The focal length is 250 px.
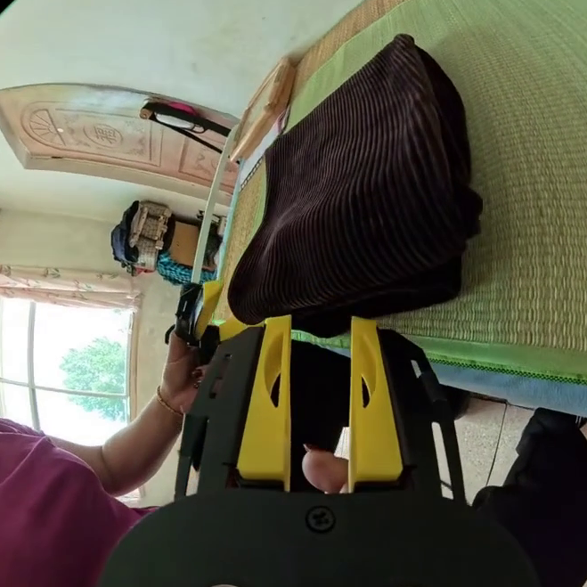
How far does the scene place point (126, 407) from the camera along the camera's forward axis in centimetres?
287.4

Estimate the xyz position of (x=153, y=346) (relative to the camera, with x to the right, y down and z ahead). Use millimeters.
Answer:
(-1792, 622, 2913)

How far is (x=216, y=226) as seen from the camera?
8.114ft

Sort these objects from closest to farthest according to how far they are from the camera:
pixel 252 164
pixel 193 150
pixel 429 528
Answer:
pixel 429 528
pixel 252 164
pixel 193 150

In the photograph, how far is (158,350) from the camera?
2938 millimetres

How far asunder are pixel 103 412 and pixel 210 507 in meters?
4.15

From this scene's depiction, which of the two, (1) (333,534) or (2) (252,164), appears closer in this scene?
(1) (333,534)

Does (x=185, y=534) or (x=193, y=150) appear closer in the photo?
(x=185, y=534)

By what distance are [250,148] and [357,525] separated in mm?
1117

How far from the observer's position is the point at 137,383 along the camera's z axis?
2805 mm

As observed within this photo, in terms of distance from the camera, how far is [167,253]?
7.934ft

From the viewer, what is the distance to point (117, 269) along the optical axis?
2.80m

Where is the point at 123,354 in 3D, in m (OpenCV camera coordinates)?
(-2.276, 0.718, 2.884)

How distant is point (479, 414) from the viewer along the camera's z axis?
0.63m

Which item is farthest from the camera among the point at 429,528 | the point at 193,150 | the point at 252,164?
the point at 193,150

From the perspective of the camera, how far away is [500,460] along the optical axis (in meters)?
0.51

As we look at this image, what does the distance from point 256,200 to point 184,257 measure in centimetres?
200.5

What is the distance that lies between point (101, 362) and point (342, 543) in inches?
152.63

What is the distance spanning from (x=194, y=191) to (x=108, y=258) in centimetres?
160.8

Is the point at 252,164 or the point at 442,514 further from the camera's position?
the point at 252,164

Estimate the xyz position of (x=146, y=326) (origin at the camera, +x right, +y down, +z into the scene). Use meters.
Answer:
(-1.864, 0.361, 2.898)
